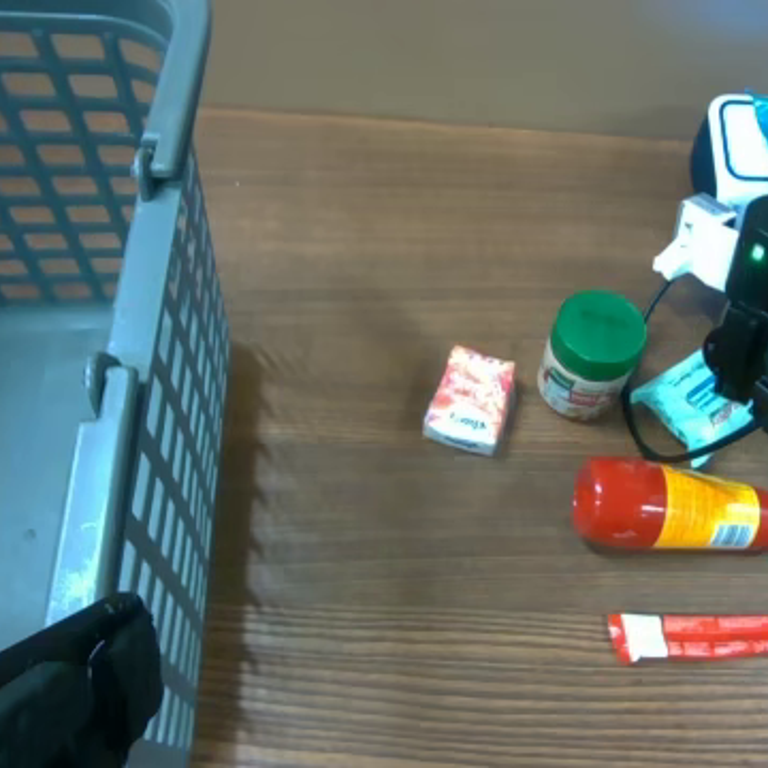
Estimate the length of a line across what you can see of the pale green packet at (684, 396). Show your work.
Real span ≈ 6.5 cm
Opposite edges: (664, 373), (720, 437)
Span in pixels = √((720 - 664)² + (437 - 373)²) = 85 px
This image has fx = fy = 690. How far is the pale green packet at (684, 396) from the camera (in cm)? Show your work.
Distance = focal length · real span / span in pixels = 690 · 6.5 / 85 = 52.8 cm
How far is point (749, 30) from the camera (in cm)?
65.0
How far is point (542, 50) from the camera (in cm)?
66.3
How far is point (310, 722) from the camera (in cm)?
41.6
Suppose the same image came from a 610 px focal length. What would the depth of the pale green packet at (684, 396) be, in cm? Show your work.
Distance = focal length · real span / span in pixels = 610 · 6.5 / 85 = 46.6 cm
